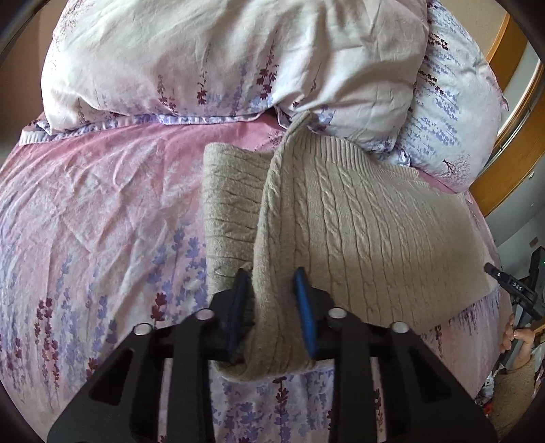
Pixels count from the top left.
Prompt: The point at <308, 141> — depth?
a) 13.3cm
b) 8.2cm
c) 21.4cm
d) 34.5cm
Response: c

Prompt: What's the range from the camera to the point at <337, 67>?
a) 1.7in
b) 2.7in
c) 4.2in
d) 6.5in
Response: d

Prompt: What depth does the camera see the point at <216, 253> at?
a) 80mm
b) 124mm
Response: b

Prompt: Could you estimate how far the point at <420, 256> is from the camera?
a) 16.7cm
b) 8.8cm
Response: a

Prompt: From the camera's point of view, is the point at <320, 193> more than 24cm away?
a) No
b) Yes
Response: a

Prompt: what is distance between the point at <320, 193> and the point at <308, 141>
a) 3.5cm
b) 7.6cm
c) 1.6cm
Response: b

